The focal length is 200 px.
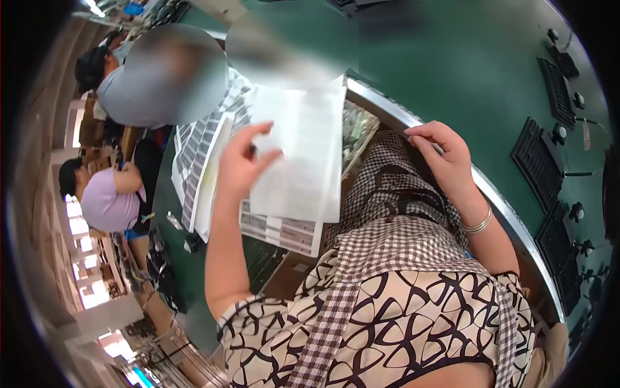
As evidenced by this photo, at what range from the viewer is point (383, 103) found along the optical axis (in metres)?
0.336

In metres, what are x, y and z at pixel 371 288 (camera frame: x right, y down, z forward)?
(0.054, 0.092, 0.174)

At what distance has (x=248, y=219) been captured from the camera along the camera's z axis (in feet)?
1.351

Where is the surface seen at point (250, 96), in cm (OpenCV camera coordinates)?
(-15.0, -22.1, 39.5)

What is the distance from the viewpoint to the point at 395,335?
0.454 ft

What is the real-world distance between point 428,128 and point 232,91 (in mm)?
448

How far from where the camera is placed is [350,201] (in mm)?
507

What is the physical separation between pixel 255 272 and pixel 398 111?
464 mm

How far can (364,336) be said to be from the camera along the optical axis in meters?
0.146

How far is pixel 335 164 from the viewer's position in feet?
1.106

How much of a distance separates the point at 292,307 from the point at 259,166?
0.187m

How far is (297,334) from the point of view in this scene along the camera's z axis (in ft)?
0.504

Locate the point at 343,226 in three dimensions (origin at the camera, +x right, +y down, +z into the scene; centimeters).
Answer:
(6.4, 8.0, 47.5)

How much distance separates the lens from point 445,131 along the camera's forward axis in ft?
0.688

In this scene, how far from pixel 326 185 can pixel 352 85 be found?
214mm

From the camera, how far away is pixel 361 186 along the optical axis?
0.517m
